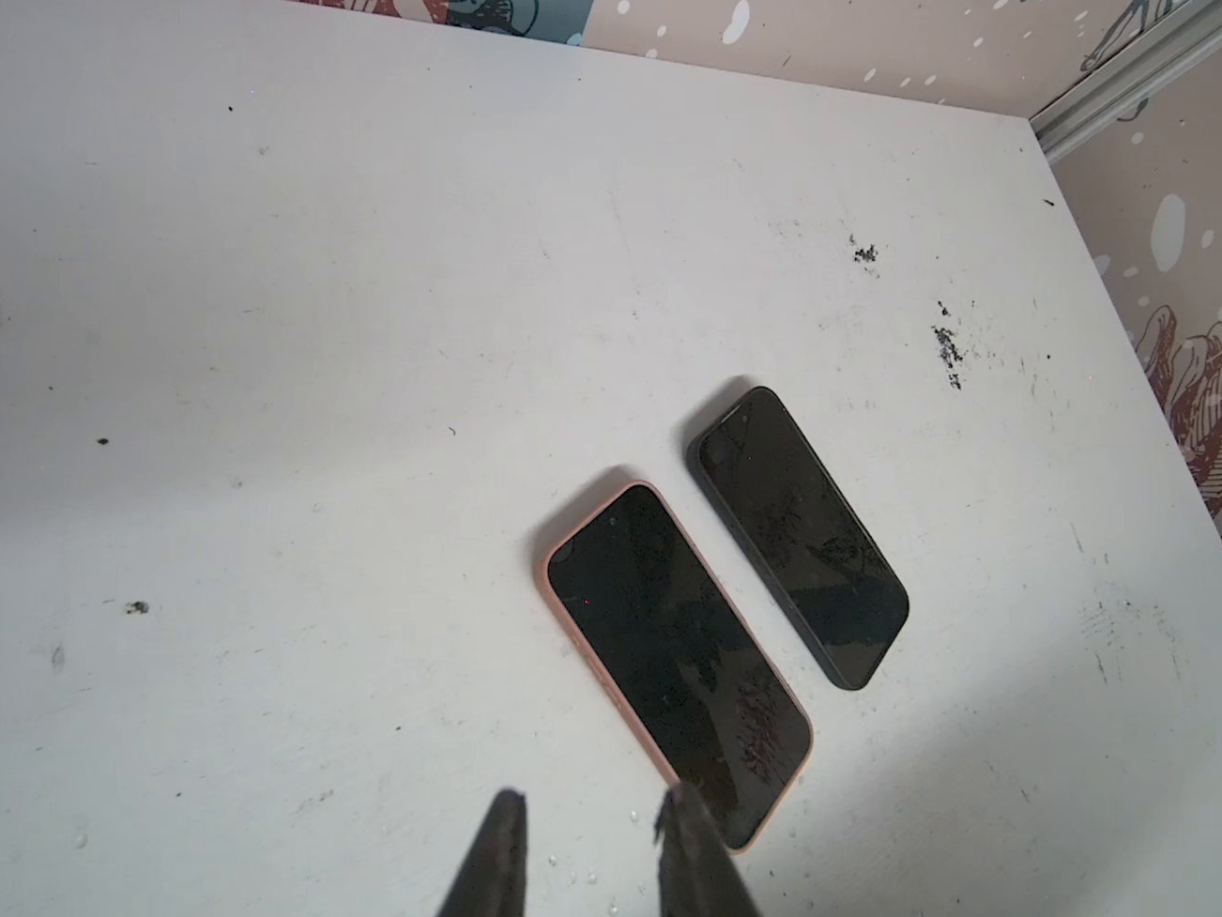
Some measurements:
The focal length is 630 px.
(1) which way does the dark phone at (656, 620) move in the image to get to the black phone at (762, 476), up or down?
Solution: up
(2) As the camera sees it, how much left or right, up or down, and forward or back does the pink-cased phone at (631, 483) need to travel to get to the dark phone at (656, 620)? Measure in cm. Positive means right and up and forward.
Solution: +1.1, -5.7, -1.5
